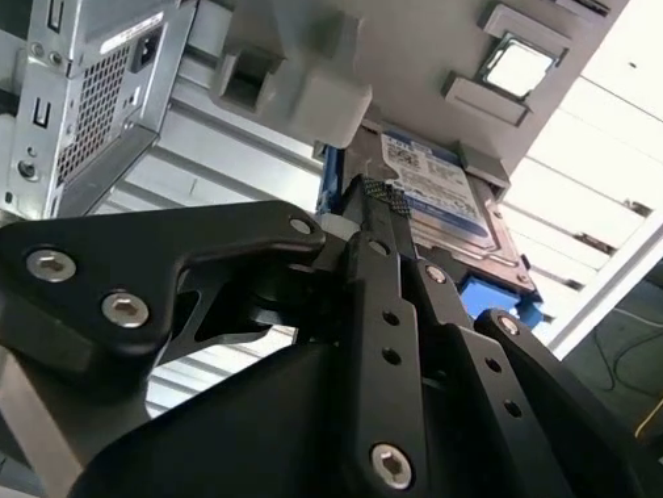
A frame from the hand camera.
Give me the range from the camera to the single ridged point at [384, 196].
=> It's roughly 16.1 cm from the lens.
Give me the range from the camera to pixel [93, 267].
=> It's roughly 7.7 cm from the lens.
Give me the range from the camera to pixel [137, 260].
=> It's roughly 8.2 cm from the lens.
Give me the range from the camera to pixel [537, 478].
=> It's roughly 7.0 cm from the lens.
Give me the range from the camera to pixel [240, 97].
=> It's roughly 31.9 cm from the lens.
